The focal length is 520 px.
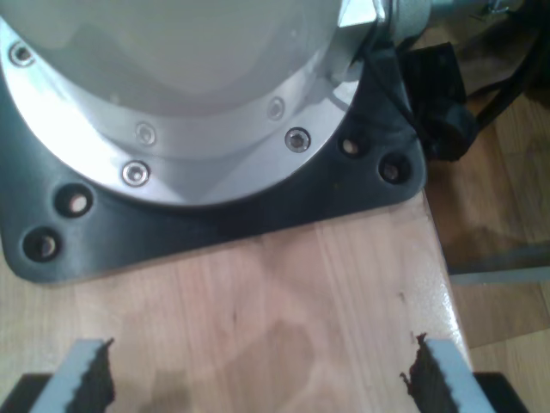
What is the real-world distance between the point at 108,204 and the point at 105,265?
0.02 m

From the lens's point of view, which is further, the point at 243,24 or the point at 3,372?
the point at 3,372

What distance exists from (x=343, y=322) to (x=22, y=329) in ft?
0.35

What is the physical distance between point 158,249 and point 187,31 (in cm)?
9.7

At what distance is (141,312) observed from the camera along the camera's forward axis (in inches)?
7.00

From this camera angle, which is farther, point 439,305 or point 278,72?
point 439,305

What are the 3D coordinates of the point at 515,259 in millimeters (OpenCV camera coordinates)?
(441, 90, 975)

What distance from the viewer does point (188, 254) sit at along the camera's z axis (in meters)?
0.18

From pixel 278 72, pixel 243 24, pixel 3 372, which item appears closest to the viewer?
pixel 243 24

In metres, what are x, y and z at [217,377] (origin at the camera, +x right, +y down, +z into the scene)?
(-0.020, 0.056, 0.177)

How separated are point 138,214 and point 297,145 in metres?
0.06

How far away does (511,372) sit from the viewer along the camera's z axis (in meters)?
0.94

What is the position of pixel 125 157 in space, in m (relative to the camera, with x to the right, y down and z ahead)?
(-0.048, -0.017, 0.169)

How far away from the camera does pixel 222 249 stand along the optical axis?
0.18m

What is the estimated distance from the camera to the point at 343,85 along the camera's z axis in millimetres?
180

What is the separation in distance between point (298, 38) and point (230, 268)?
90mm

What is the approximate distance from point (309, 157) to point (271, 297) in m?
0.05

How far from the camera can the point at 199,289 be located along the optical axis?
18.1 cm

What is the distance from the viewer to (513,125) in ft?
3.29

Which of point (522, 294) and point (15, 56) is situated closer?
point (15, 56)

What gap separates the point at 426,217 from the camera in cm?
19.3

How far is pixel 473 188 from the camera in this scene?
0.98 m

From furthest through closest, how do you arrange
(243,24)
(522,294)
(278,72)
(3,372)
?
(522,294) > (3,372) > (278,72) > (243,24)
